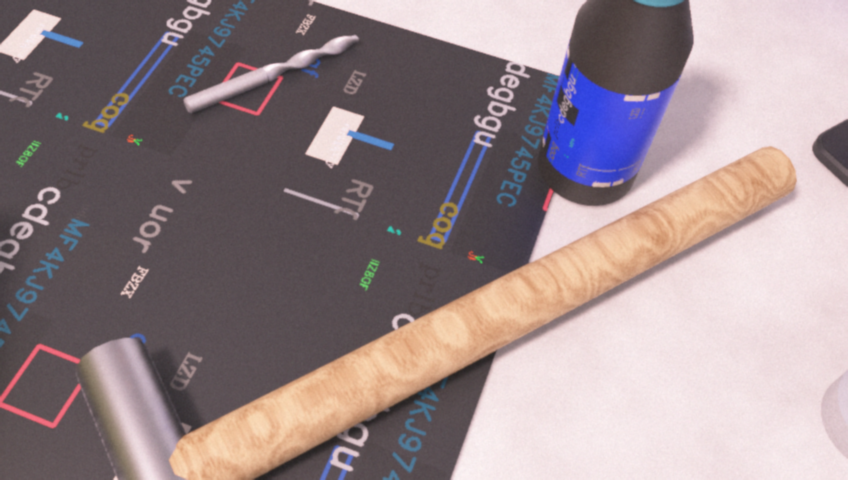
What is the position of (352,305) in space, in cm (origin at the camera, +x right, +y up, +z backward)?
(-3.0, -2.8, -35.2)

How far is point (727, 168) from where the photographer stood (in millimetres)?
374

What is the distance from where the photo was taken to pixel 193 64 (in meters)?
0.422

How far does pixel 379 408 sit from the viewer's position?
0.312 metres

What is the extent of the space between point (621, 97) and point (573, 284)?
0.076 m

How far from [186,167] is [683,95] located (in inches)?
9.89

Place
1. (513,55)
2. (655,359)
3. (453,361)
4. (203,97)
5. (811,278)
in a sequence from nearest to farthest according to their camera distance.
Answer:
(453,361) → (655,359) → (811,278) → (203,97) → (513,55)

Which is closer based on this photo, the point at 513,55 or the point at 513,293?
the point at 513,293

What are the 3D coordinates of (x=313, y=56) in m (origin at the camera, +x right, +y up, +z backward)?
(-0.056, 0.093, -0.423)

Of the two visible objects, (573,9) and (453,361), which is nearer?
(453,361)

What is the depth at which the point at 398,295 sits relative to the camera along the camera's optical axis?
356 millimetres

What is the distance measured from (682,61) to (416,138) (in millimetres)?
134

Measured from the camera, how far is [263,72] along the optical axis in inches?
16.19

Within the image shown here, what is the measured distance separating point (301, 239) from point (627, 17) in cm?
16.4

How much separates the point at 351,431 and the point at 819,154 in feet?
0.867

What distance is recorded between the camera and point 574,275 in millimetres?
337

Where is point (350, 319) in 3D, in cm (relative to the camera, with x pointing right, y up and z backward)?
(-3.1, -3.3, -34.8)

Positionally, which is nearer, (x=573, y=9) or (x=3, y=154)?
(x=3, y=154)

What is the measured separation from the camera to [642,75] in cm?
31.6

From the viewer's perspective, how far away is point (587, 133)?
34.9cm

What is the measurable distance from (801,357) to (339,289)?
0.647ft

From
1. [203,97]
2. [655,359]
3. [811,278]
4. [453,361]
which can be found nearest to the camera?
[453,361]

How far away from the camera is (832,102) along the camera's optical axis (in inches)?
17.16
